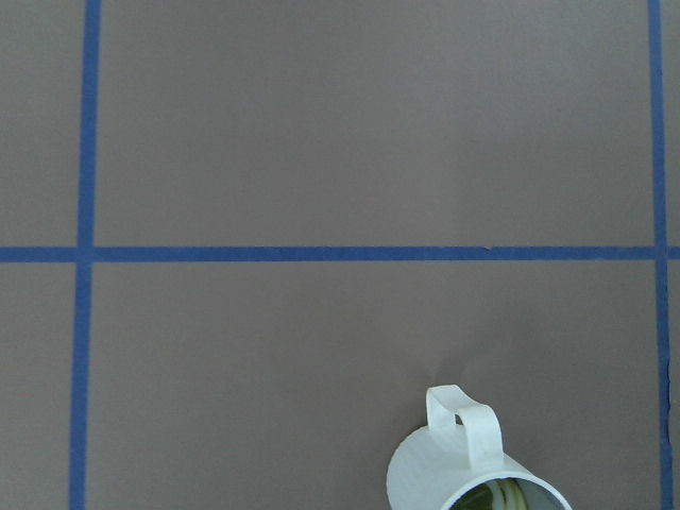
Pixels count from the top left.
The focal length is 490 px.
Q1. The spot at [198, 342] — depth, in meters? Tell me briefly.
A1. 0.319 m or so.

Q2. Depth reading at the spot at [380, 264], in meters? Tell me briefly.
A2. 0.336 m or so.

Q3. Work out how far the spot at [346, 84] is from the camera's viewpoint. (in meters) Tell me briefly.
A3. Somewhere near 0.337 m.

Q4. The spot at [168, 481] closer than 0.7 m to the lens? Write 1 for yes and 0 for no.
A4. 1

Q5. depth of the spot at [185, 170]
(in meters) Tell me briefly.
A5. The camera is 0.322 m from the spot at [185, 170].

